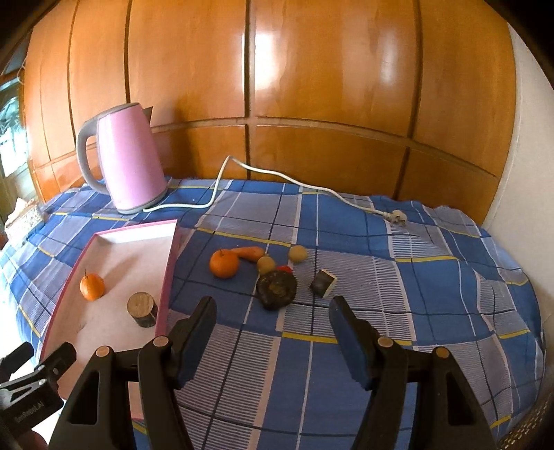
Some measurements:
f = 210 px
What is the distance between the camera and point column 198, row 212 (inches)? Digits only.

15.7

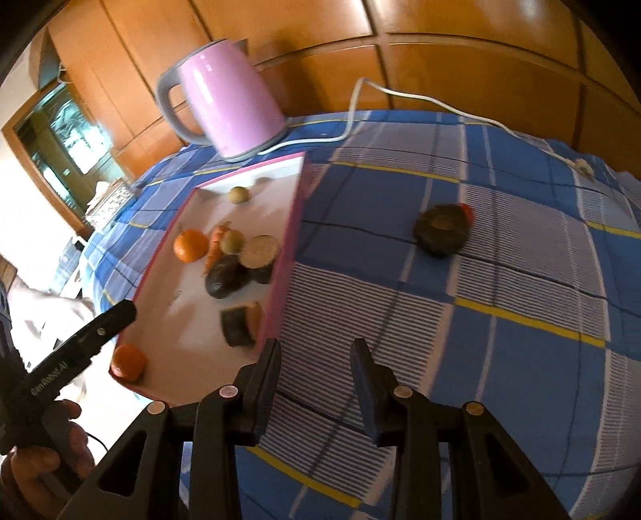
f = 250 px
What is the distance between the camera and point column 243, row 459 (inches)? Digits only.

5.2

